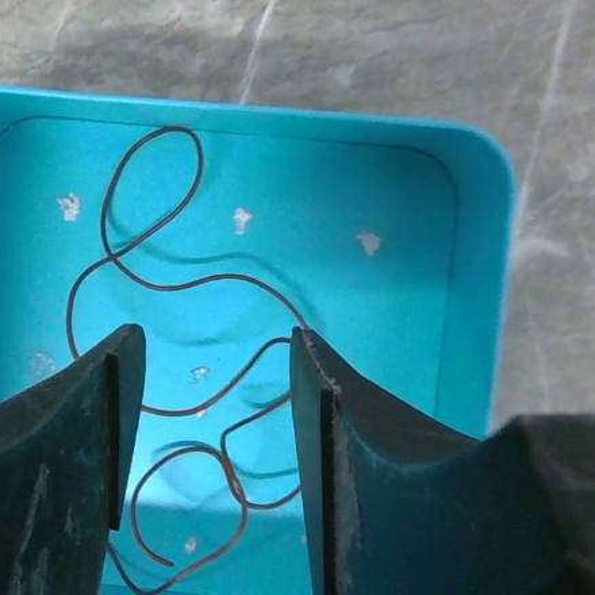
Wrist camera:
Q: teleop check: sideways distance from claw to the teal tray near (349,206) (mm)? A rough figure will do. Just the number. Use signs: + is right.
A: +48
